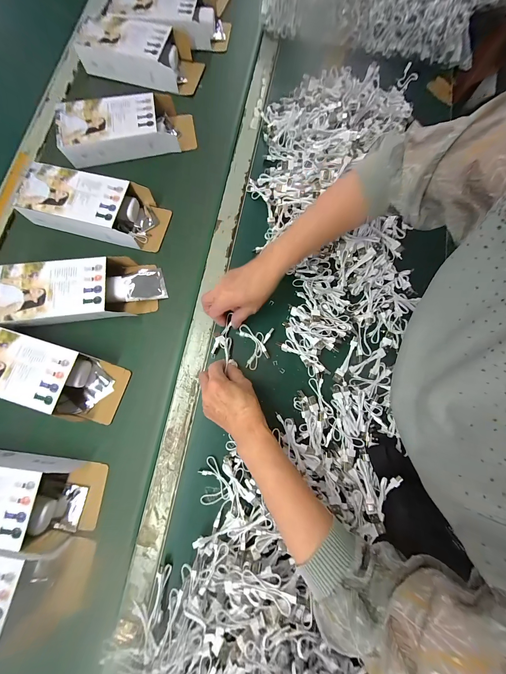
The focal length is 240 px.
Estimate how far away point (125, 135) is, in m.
0.456
